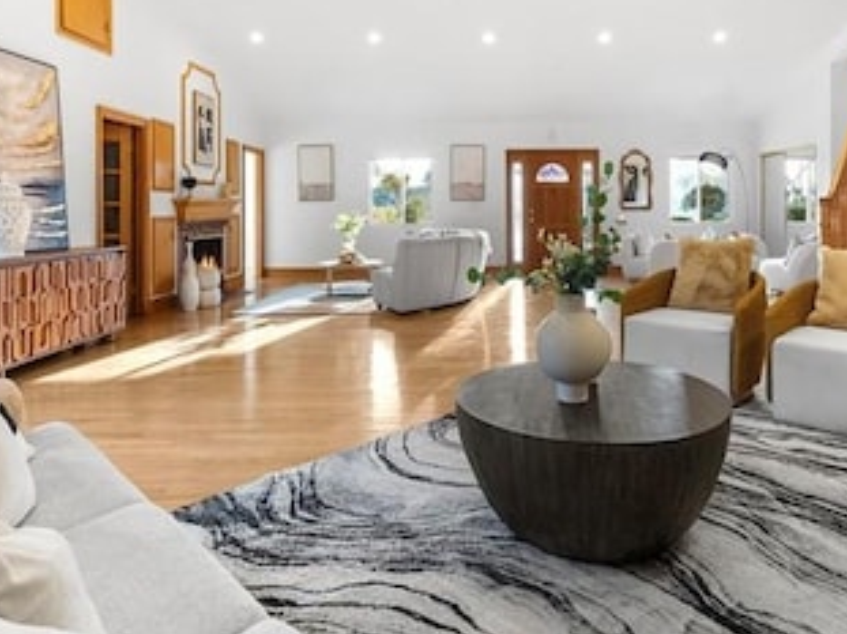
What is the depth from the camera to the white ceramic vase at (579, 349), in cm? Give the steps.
Opposite edges: (574, 294), (574, 403)
Real size parallel to the image plane ≈ 35.1 cm
Size in the image = 403 − 294 = 109 px
Focal length ≈ 690 px
Distance from the camera = focal length × real size ÷ size in the image = 690 × 35.1 ÷ 109 = 222.2 cm
